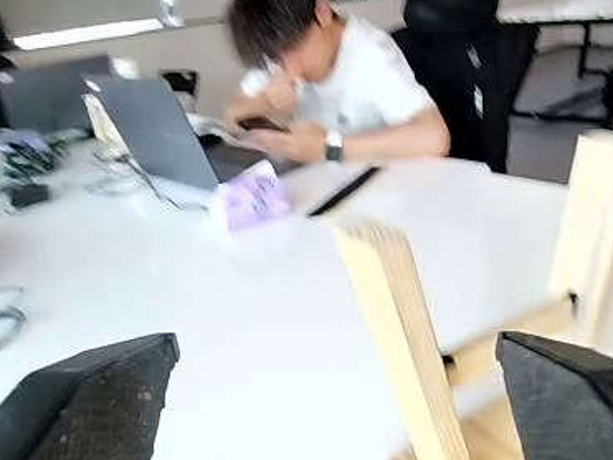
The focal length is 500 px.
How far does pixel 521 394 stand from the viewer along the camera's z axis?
0.086 metres

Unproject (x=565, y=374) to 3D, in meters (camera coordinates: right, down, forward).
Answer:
(0.038, 0.021, 0.071)

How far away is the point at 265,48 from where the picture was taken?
42.49 inches

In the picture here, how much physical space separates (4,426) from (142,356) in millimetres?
28

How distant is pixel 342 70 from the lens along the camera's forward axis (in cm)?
114.2

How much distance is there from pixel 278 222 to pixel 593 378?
790 mm

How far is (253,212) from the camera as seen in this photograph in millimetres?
849

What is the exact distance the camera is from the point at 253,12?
106.6cm

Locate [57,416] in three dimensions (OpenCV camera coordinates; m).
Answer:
(-0.031, 0.023, 0.060)

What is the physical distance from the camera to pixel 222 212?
2.738 feet

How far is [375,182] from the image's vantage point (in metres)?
0.962

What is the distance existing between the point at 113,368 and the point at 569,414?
0.068 m

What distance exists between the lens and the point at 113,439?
0.070 metres

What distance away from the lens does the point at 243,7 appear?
1.076 metres

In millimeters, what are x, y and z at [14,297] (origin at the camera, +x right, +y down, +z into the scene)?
(-410, 96, 711)

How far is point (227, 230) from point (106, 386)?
77.3 cm
